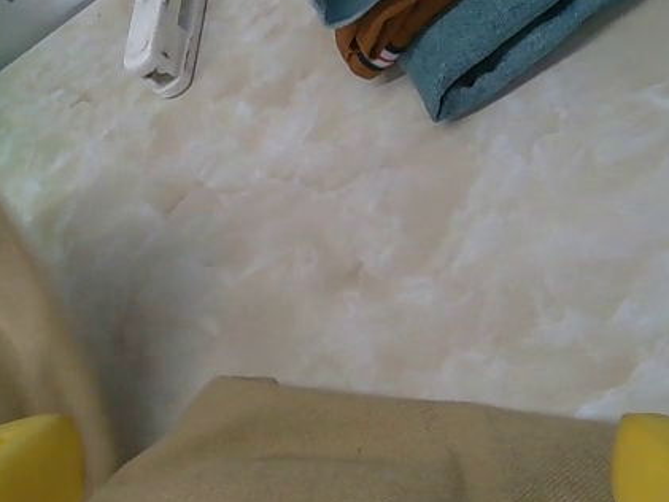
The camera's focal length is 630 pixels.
How far is the spot at (221, 293) from where the picture was taken? Measure in cm. Round it. Leave out the unit.
Answer:
33
Which sits further from the lens, the spot at (547, 139) or the spot at (96, 250)?
Answer:
spot at (96, 250)
is the spot at (286, 401) closer than 34 cm to the camera
Answer:
yes
Which is farther away in this picture, the spot at (645, 113) or the spot at (86, 366)?
Answer:
spot at (86, 366)
